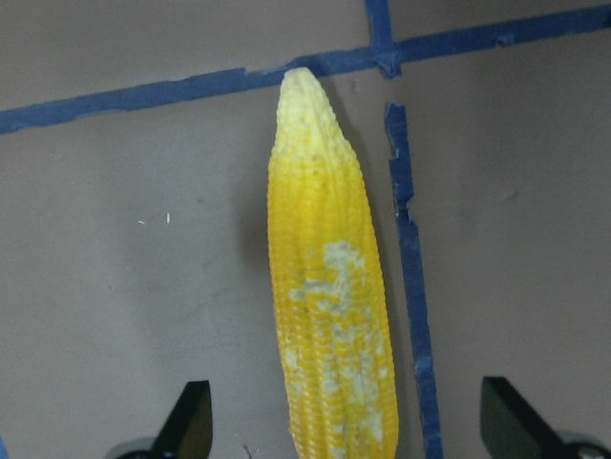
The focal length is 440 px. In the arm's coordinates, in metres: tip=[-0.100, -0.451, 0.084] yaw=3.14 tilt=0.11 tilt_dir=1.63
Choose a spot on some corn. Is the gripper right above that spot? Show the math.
Corn: pixel (329, 306)
Where the gripper would land: (339, 370)
Error right in the image ≈ -0.004 m
Error up in the image ≈ 0.027 m
Image right, in the arm's axes = (cos(yaw), sin(yaw)) = (cos(3.14), sin(3.14)) = (-1.000, 0.002)
Image up, in the arm's axes = (-sin(yaw), cos(yaw)) = (-0.002, -1.000)
Move = error right * image right + error up * image up = -0.004 * (-1.000, 0.002) + 0.027 * (-0.002, -1.000) = (0.004, -0.027) m
New position = tip + move = (-0.100, -0.451) + (0.004, -0.027) = (-0.096, -0.478) m
Length of the move = sqrt(0.004^2 + (-0.027)^2) = 0.027 m
Lined up (within 0.02 m)? 0.027 >= 0.02, so no
